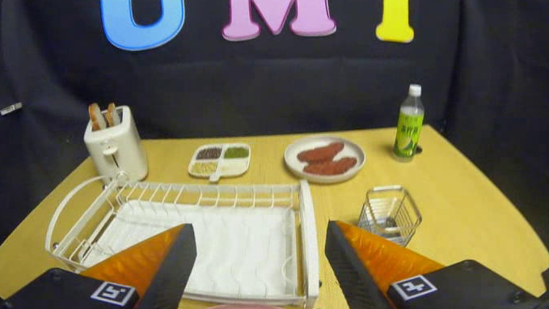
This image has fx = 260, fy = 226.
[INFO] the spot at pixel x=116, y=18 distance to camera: 58.5 cm.
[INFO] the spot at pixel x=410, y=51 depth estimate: 77.3 cm.
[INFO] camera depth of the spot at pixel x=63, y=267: 31.3 cm.
